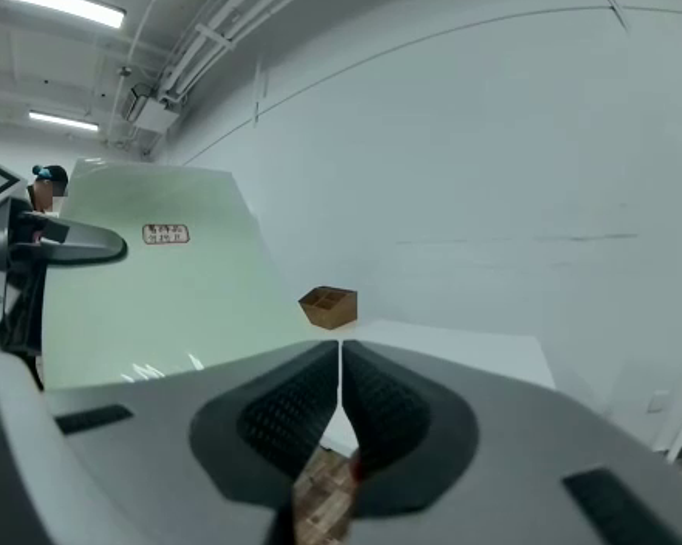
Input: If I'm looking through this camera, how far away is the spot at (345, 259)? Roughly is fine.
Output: 125 cm
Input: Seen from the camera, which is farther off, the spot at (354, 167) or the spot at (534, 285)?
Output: the spot at (354, 167)
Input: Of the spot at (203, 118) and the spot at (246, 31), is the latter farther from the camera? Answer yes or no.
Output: no
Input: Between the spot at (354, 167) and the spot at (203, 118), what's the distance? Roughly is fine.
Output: 254 cm
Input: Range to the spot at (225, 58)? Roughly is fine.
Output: 202 cm
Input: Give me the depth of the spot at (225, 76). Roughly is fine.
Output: 199 cm
